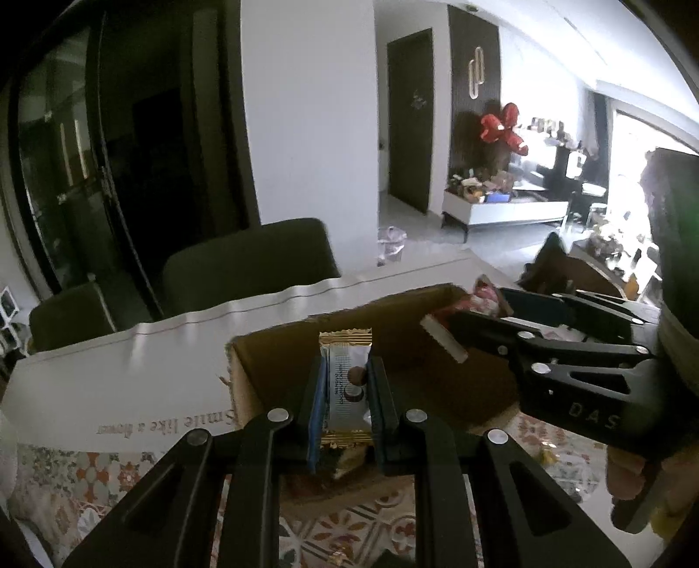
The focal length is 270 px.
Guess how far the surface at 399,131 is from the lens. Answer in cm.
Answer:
Close to 269.9 cm.
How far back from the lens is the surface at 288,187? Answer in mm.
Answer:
Looks like 1121 mm.
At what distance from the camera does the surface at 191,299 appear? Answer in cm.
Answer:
Looks like 48.5 cm.
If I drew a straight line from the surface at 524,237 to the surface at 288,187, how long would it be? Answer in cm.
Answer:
Around 249.7 cm, point to point.
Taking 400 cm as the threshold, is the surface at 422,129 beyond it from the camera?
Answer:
No.
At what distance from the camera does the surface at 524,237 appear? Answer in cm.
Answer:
Looks like 235.9 cm.
